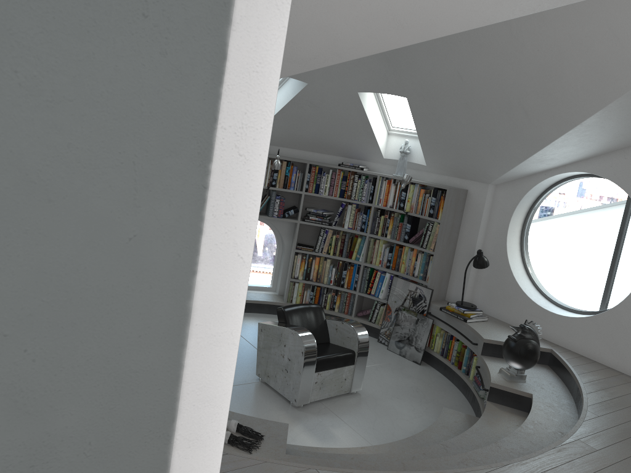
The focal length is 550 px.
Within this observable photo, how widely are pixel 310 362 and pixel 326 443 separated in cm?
70

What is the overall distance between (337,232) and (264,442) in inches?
158

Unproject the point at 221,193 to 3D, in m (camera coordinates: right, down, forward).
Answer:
(-0.25, -0.07, 1.43)

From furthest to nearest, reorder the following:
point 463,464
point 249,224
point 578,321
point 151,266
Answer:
point 578,321
point 463,464
point 249,224
point 151,266

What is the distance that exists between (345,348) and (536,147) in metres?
2.59

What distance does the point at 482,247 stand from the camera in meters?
6.39

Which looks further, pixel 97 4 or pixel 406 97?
pixel 406 97

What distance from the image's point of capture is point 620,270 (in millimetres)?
37550

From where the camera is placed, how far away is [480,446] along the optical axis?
13.1ft

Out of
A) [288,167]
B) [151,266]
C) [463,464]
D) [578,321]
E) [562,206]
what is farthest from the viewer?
[562,206]

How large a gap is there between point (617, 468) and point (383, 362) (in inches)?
121

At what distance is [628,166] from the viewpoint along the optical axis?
5.12 m

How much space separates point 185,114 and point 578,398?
4439mm

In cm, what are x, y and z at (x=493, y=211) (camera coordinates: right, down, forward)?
(205, -10, 630)

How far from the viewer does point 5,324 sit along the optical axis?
1.20 meters

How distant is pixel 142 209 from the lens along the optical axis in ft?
4.33

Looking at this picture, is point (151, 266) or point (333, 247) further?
point (333, 247)

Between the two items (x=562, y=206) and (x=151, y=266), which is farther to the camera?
(x=562, y=206)

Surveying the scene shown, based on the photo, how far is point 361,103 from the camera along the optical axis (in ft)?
20.0

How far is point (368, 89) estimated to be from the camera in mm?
5855

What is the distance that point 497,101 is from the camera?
478 centimetres

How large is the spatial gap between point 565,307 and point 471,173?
1.75 metres

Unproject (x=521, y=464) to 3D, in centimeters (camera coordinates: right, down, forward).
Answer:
(120, 142, 318)
